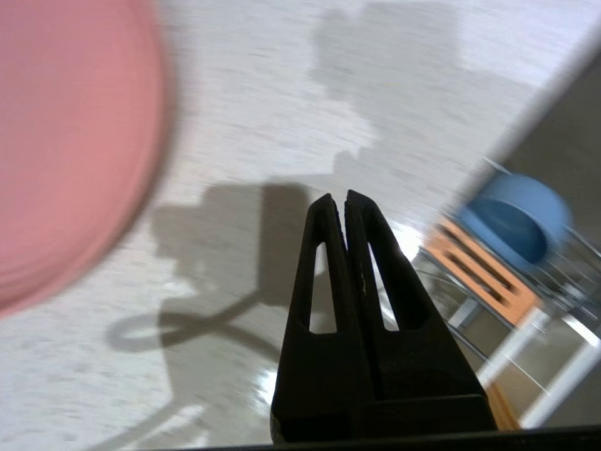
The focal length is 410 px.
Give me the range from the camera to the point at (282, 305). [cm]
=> 20cm
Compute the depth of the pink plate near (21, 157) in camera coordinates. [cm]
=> 21cm
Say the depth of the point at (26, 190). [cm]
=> 21cm
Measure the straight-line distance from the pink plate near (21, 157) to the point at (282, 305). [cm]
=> 15cm
